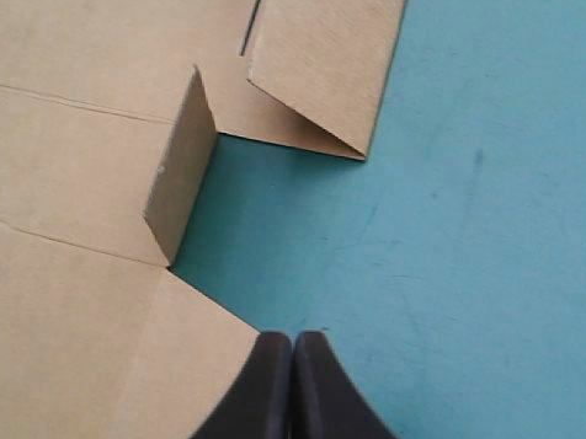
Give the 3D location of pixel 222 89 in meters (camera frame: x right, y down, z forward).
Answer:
(-0.050, -0.092, 0.426)

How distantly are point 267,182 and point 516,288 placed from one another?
0.541ft

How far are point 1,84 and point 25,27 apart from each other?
51 millimetres

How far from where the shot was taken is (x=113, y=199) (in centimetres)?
40.8

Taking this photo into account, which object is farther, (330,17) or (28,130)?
(28,130)

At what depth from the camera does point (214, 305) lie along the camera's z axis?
0.373m

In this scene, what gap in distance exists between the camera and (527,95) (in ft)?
1.290

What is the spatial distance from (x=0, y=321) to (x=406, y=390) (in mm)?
258

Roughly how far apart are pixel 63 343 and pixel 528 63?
347 millimetres

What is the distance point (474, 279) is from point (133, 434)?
21.8 cm

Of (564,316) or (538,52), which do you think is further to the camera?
(538,52)

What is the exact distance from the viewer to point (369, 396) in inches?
13.60

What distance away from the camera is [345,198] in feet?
1.271

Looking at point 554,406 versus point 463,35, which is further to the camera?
point 463,35

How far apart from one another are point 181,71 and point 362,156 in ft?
0.485

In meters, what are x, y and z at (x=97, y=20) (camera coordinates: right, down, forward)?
(-0.148, -0.151, 0.462)

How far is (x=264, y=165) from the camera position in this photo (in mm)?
403

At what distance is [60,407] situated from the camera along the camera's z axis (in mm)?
366

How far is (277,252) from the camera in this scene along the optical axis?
381 millimetres

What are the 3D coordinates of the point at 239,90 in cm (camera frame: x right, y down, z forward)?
(-3.7, -9.0, 42.3)

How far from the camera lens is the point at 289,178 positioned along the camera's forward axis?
1.303ft
